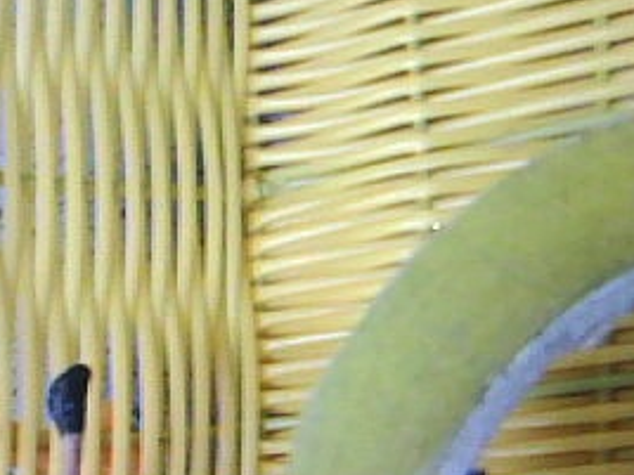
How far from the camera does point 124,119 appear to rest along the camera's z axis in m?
0.226

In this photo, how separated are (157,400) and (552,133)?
0.295 ft

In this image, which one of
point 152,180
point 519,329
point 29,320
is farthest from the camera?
point 152,180

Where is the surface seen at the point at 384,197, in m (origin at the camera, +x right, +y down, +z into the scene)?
(0.013, -0.008, 0.230)

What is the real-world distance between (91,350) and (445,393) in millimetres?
119

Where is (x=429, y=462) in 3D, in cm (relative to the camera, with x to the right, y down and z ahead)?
(1.0, 2.0, 10.3)

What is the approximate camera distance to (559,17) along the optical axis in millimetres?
227

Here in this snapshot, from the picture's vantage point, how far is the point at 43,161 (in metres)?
0.215

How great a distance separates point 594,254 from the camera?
10.5 centimetres

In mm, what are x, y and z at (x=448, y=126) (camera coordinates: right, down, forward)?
(26, -22, 231)

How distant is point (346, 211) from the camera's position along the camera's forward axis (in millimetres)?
232

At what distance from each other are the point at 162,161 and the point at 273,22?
1.64 inches

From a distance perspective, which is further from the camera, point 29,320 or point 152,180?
point 152,180

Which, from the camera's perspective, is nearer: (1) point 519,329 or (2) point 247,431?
(1) point 519,329

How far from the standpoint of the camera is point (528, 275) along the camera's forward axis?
0.344 feet

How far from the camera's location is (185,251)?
0.744ft

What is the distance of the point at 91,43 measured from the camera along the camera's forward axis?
0.225 meters

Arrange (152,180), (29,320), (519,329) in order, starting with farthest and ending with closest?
(152,180), (29,320), (519,329)

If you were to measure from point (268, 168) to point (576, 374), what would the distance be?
7.6 centimetres

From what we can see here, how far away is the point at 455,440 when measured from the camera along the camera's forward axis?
0.339ft

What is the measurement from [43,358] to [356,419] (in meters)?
0.114

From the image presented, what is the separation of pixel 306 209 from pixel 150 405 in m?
0.052
